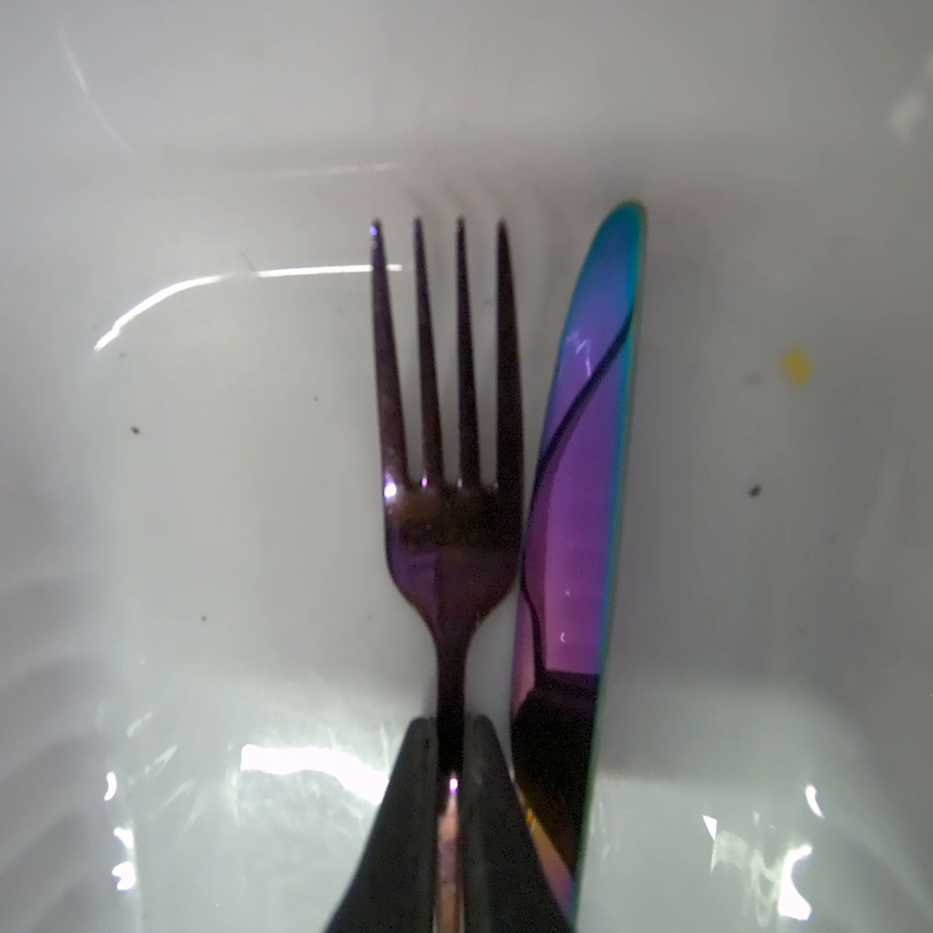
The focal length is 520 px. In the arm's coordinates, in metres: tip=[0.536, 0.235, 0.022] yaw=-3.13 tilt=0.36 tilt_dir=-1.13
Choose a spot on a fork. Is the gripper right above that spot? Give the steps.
Fork: at (447, 517)
Where the gripper would land: (441, 741)
Offset right in the image ≈ 0.002 m
Offset up in the image ≈ 0.041 m
Image right, in the arm's axes = (cos(yaw), sin(yaw)) = (cos(-3.13), sin(-3.13)) = (-1.000, -0.012)
Image up, in the arm's axes = (-sin(yaw), cos(yaw)) = (0.012, -1.000)
Move = offset right * image right + offset up * image up = 0.002 * (-1.000, -0.012) + 0.041 * (0.012, -1.000) = (-0.002, -0.041) m
Target = tip + move = (0.536, 0.235) + (-0.002, -0.041) = (0.534, 0.194) m
Length of the move = sqrt((-0.002)^2 + (-0.041)^2) = 0.041 m
Lined up (within 0.02 m)? 0.041 >= 0.02, so no
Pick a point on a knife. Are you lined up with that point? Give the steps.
Knife: at (577, 485)
Where the gripper would land: (441, 741)
Offset right in the image ≈ 0.023 m
Offset up in the image ≈ 0.047 m
Image right, in the arm's axes = (cos(yaw), sin(yaw)) = (cos(-3.13), sin(-3.13)) = (-1.000, -0.012)
Image up, in the arm's axes = (-sin(yaw), cos(yaw)) = (0.012, -1.000)
Move = offset right * image right + offset up * image up = 0.023 * (-1.000, -0.012) + 0.047 * (0.012, -1.000) = (-0.022, -0.047) m
Target = tip + move = (0.536, 0.235) + (-0.022, -0.047) = (0.514, 0.188) m
Length of the move = sqrt((-0.022)^2 + (-0.047)^2) = 0.052 m
Lined up (within 0.02 m)? 0.052 >= 0.02, so no
